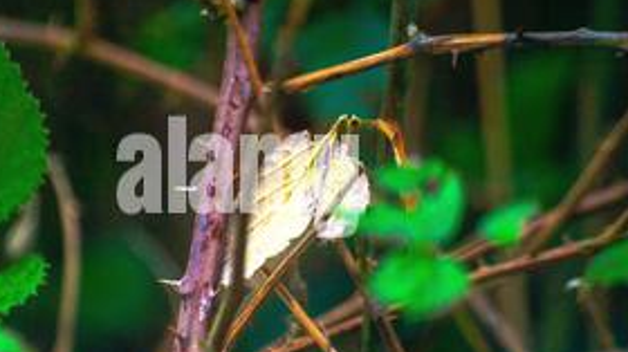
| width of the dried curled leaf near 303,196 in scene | 3 cm |
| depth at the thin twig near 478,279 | 64 cm |
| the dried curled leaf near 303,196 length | 5 cm |
